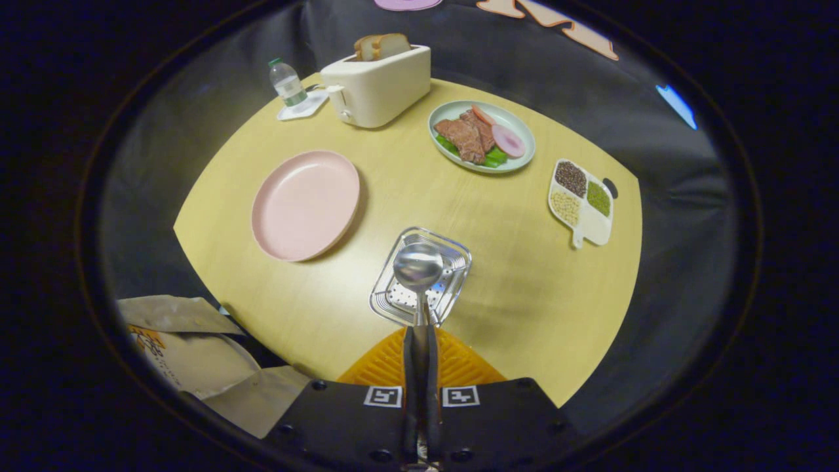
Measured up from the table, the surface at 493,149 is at 2 cm.
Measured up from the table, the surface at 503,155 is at 2 cm.
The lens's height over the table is 30 cm.
